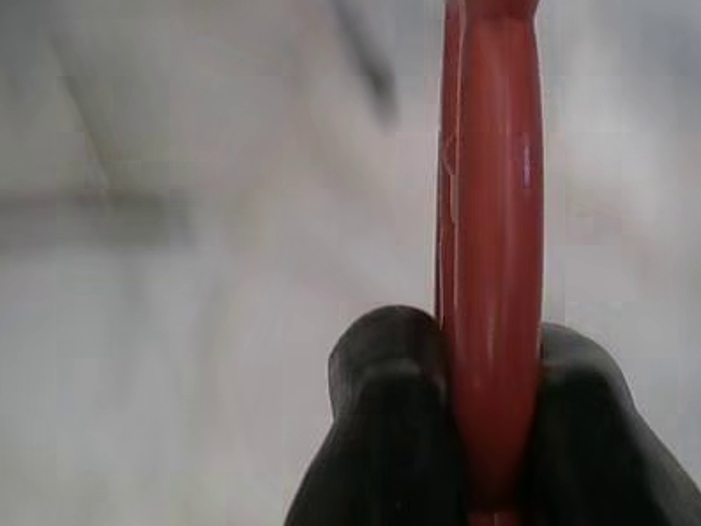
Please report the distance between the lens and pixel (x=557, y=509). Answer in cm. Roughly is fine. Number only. 6
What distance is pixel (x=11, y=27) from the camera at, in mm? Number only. 862
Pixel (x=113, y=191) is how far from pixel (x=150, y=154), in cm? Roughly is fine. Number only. 6
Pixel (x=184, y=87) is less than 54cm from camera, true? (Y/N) N
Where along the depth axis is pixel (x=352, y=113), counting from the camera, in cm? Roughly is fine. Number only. 75
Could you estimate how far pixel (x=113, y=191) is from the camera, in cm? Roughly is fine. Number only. 80
